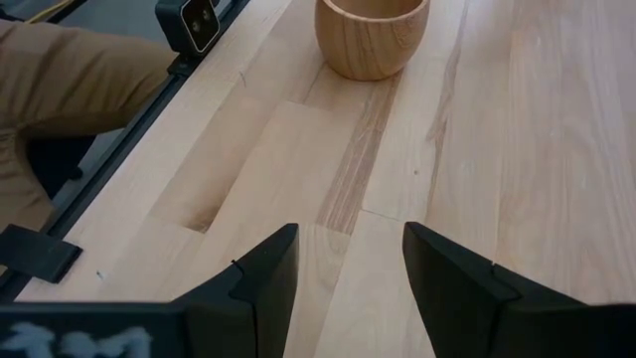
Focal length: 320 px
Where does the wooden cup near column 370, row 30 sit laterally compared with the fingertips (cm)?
Measured sideways from the fingers, the position of the wooden cup near column 370, row 30 is 2.7 cm to the right.
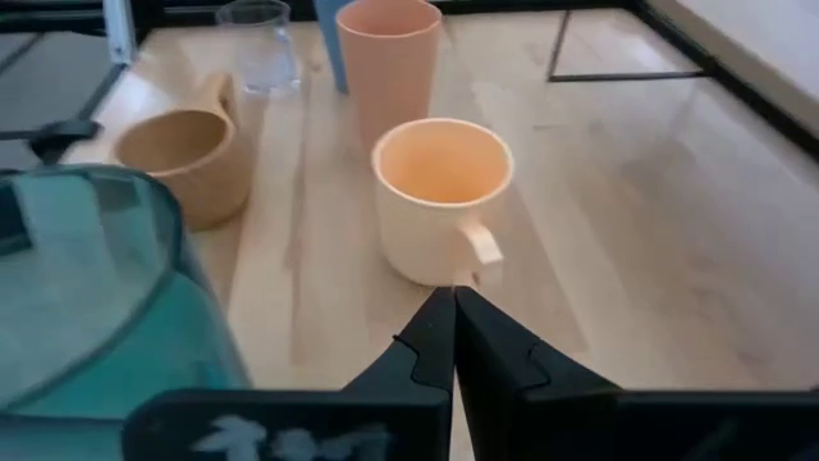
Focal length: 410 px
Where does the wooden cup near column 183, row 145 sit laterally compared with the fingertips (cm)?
Measured sideways from the fingers, the position of the wooden cup near column 183, row 145 is 20.3 cm to the left.
